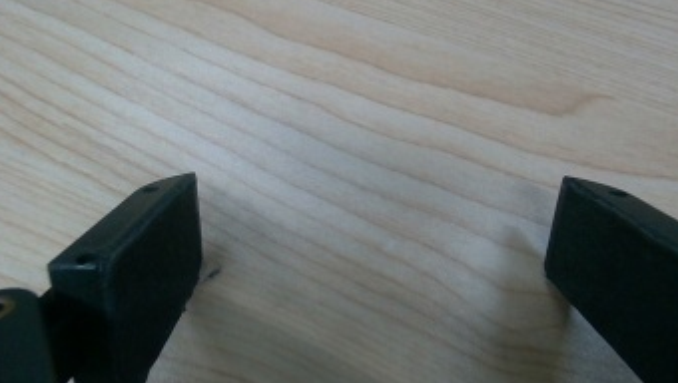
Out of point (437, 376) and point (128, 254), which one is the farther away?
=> point (437, 376)
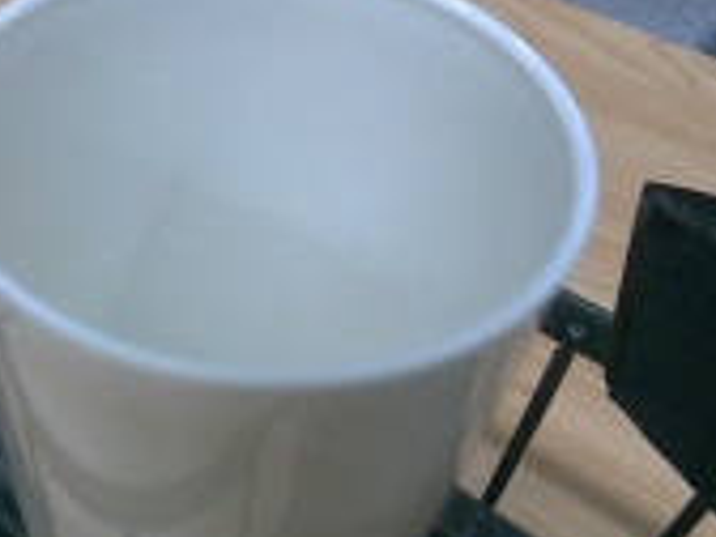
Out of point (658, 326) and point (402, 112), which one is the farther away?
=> point (402, 112)
